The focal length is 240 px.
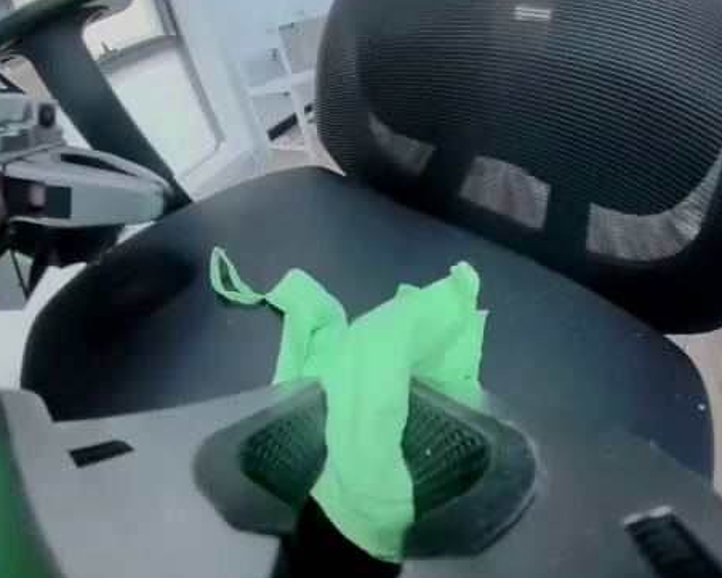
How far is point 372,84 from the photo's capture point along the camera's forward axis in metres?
0.198

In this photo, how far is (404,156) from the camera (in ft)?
0.764

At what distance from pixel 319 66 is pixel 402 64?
0.376 ft

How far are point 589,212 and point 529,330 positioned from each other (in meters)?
0.107

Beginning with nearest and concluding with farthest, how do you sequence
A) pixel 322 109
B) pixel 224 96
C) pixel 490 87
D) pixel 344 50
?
pixel 490 87 → pixel 344 50 → pixel 322 109 → pixel 224 96

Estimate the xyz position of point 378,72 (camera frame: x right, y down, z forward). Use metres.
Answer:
(0.017, -0.216, 0.185)

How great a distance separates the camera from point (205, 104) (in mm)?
1155

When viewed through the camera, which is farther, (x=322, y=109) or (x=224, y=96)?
(x=224, y=96)

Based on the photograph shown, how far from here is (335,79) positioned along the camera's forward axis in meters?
0.215

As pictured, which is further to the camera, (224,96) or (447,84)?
(224,96)

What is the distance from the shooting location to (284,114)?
1567 millimetres

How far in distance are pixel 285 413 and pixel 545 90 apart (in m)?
0.241

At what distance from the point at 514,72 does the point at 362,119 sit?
16.8cm

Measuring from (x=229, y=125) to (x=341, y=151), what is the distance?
153.4 cm

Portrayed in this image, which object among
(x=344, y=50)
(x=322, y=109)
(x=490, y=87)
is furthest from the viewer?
(x=322, y=109)

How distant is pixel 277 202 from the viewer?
242 mm

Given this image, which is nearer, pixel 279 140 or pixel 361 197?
pixel 361 197

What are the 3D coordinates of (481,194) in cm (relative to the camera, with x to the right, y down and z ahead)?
(11.2, -8.6, 19.7)

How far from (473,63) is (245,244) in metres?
0.251

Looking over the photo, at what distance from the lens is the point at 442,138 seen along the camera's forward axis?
191 mm

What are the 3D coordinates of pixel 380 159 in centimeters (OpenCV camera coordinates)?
(2.2, -15.3, 25.8)

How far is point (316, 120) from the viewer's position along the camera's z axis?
277mm

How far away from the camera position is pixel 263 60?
1.123 meters
